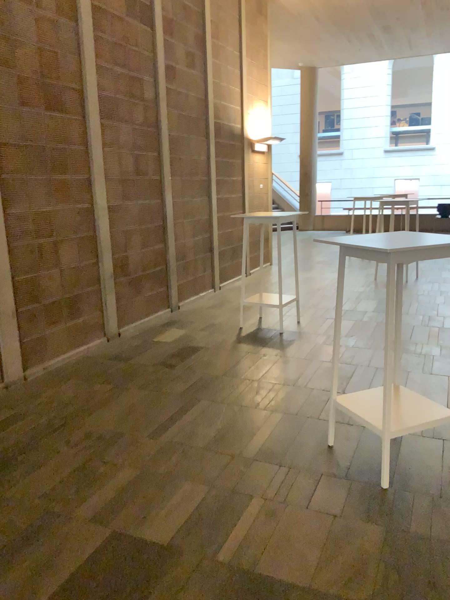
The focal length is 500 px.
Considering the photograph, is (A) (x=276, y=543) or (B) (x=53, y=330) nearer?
(A) (x=276, y=543)

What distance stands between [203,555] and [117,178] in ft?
12.4

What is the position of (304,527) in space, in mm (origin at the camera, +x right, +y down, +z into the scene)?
(344, 1001, 2186)

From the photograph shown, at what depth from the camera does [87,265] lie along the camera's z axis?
15.1 ft

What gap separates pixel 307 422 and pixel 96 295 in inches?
97.6

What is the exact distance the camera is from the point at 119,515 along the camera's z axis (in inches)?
90.3

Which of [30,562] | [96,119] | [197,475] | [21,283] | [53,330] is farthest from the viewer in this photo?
[96,119]

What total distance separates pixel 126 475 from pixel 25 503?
1.62 feet

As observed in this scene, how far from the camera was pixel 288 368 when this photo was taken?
409 cm

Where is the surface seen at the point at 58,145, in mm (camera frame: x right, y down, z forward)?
(-1388, -1269, 4152)

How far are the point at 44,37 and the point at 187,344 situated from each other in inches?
110

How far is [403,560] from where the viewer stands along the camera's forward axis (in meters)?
1.98

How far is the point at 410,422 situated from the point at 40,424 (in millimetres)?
2235

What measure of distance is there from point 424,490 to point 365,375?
55.1 inches

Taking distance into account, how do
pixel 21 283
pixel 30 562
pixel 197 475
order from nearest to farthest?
pixel 30 562 → pixel 197 475 → pixel 21 283

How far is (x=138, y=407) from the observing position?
3.41m

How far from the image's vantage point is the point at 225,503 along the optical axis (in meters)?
2.36

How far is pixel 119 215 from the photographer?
4.95 metres

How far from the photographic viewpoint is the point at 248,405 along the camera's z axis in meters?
3.41

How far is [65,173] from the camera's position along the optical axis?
168 inches

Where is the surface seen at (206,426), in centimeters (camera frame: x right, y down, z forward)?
(-12, 80, 312)

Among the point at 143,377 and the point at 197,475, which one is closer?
the point at 197,475

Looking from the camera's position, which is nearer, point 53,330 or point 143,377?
point 143,377
